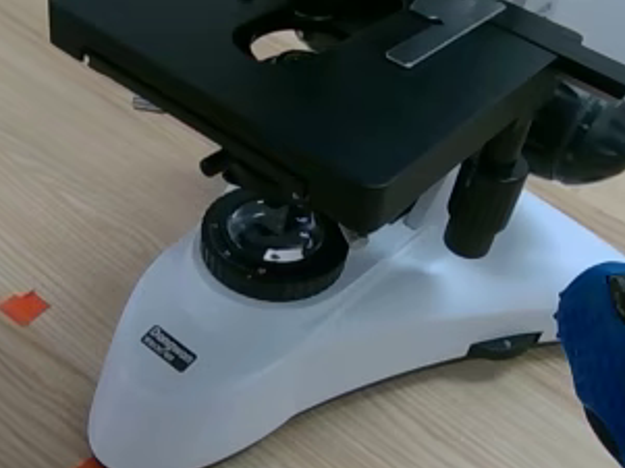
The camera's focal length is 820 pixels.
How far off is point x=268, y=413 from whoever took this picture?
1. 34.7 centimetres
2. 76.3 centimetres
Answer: 1.
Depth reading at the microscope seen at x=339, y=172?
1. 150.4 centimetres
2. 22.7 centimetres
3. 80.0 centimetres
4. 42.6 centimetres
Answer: 2.
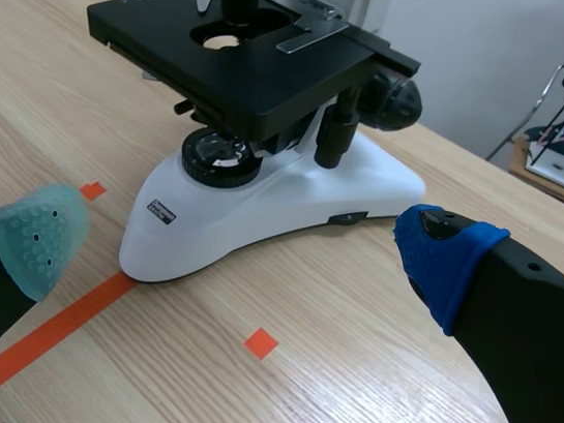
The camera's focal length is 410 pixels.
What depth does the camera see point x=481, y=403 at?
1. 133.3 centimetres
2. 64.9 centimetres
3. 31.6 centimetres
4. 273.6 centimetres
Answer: 3.
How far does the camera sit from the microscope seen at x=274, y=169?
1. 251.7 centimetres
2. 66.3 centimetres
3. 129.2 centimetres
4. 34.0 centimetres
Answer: 4.
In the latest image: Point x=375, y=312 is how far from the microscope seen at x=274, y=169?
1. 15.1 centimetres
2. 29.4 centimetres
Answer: 1.
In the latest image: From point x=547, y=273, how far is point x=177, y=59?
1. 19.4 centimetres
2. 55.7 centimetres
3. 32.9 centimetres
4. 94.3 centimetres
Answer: 1.
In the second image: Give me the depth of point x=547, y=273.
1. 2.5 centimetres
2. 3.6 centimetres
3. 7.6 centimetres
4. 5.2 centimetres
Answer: 3.
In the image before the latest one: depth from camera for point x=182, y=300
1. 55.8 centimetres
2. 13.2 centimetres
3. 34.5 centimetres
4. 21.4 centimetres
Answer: 3.
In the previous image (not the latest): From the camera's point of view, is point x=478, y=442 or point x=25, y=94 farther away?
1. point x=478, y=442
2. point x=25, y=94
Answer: 2.
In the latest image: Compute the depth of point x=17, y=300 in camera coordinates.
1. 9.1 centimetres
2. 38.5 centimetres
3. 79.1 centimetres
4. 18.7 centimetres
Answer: 1.
